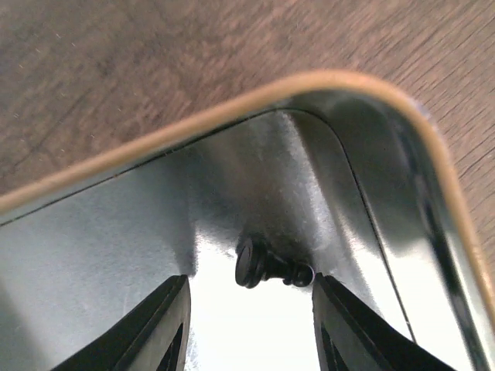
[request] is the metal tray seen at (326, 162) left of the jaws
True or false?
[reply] false
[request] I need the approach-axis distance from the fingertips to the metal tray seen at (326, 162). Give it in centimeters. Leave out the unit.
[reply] 2
